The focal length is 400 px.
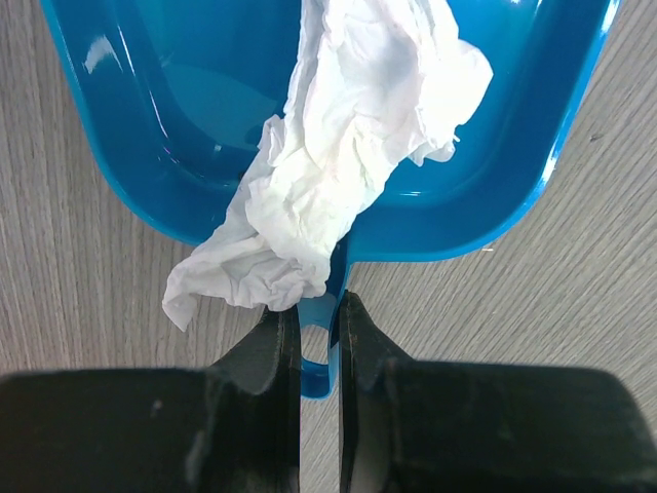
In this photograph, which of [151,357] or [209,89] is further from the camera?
[151,357]

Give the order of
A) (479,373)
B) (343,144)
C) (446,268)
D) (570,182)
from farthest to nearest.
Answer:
(446,268) > (570,182) > (343,144) > (479,373)

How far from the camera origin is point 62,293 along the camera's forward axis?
0.163 m

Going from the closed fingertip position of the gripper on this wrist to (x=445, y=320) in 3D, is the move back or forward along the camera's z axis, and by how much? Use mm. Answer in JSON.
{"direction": "forward", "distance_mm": 19}

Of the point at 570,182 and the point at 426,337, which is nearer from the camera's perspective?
the point at 570,182

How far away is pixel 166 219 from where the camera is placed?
0.115 meters

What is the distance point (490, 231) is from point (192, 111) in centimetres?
9.1

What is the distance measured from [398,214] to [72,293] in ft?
0.444

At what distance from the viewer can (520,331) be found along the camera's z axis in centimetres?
17.1

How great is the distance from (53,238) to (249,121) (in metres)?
0.090

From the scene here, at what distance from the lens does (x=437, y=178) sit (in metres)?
0.125

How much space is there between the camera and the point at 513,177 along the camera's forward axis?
10.9 centimetres

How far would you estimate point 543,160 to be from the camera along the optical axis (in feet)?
0.319

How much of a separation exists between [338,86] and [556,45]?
5.4cm

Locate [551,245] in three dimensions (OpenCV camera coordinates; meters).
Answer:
(0.081, -0.001, 0.145)

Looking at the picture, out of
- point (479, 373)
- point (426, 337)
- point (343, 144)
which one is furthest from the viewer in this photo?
point (426, 337)

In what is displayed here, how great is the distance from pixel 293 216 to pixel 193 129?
0.155 ft

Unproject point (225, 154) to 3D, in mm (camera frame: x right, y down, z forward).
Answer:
(-32, -29, 125)

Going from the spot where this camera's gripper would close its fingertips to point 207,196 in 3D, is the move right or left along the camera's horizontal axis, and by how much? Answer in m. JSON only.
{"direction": "left", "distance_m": 0.035}

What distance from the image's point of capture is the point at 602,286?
0.511ft

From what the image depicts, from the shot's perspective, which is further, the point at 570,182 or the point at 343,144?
the point at 570,182

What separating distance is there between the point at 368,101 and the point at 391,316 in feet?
0.324

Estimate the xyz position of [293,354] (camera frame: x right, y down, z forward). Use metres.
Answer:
(-0.008, 0.023, 0.089)

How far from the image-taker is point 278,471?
0.071 meters

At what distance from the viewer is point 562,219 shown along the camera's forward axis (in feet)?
0.456

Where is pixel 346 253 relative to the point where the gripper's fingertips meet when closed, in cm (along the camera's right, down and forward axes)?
(0.8, -1.7, -3.5)

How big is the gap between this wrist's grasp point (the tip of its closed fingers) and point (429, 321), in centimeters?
5.1
